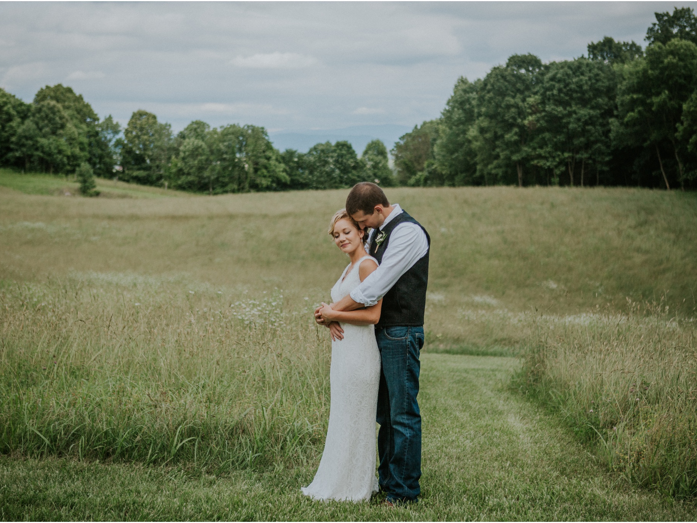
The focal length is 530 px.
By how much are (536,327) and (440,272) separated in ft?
51.2

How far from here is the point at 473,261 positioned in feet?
83.9

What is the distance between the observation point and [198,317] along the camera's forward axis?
24.9ft

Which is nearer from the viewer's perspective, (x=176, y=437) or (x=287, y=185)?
(x=176, y=437)

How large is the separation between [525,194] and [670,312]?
18.5 meters

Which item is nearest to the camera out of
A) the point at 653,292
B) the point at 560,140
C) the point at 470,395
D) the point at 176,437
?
the point at 176,437

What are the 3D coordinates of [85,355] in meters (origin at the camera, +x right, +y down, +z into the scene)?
(-3.18, 1.13, 6.47)

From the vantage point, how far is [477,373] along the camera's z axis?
1004 centimetres

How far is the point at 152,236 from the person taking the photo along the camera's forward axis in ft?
102

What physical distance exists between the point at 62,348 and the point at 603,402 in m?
6.66

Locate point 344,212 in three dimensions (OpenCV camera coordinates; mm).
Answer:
(-31, -393, 4275)

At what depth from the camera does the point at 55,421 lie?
17.1ft

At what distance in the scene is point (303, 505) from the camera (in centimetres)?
410

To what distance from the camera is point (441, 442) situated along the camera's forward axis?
5959mm

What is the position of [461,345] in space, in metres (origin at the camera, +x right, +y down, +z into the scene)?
(2.97, 2.20, 13.85)

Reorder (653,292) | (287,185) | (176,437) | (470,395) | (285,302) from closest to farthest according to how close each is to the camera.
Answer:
(176,437)
(470,395)
(285,302)
(653,292)
(287,185)

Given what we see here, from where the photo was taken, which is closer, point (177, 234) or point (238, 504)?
point (238, 504)

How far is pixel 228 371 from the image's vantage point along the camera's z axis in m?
6.19

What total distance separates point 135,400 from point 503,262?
22.0 m

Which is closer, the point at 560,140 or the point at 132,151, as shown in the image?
the point at 560,140

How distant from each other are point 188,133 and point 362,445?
7794 centimetres

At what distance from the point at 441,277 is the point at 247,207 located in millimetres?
17965

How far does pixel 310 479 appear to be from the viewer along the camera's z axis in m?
4.71
